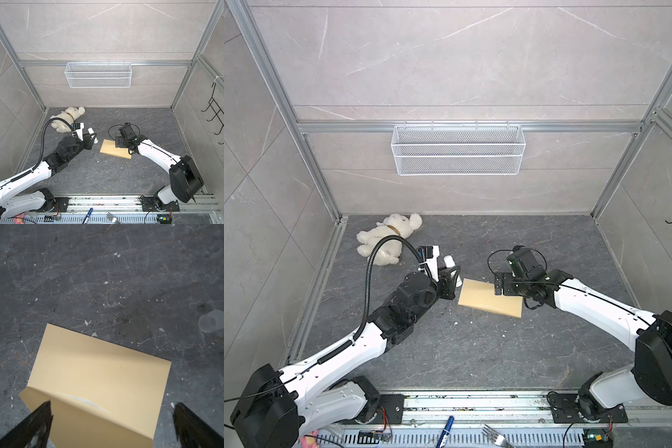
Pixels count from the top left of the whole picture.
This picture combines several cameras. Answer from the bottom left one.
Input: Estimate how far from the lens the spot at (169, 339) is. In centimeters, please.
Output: 19.5 cm
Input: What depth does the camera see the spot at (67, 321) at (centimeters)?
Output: 22.6 cm
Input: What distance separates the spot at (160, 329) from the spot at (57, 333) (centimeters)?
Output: 17.5 cm
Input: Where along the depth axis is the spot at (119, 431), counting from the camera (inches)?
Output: 7.3 in
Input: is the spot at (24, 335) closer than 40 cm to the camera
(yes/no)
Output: yes
